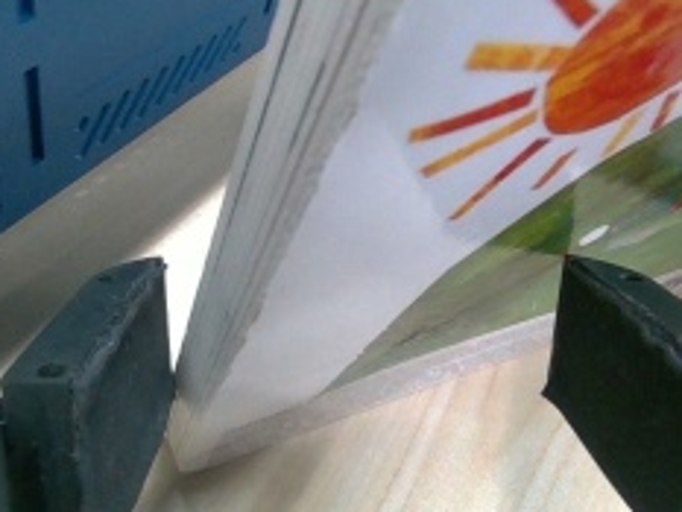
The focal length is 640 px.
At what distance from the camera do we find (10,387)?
2.50 inches

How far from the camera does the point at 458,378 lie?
16.0 cm

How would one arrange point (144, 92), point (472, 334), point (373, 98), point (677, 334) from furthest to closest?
point (144, 92)
point (472, 334)
point (677, 334)
point (373, 98)

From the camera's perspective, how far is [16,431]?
0.211ft

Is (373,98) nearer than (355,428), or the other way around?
(373,98)

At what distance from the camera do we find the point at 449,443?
0.491 ft

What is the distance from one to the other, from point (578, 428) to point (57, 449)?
7.2 centimetres

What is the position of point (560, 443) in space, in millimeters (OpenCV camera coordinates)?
(54, 47, 161)

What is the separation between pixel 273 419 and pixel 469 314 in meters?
0.041

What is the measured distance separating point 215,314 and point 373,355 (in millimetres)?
49

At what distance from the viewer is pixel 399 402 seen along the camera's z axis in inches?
5.96

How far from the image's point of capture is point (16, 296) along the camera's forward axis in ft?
0.433

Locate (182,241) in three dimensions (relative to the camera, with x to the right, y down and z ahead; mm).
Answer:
(-39, -4, 154)

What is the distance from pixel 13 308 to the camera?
0.130m

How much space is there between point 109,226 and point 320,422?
68mm

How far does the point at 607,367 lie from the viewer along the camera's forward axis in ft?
0.288

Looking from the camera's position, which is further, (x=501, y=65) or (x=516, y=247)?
(x=516, y=247)

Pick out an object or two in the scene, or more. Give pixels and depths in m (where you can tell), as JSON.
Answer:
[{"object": "table", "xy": [440, 495], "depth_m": 0.142}, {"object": "orange sun", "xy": [677, 13]}]
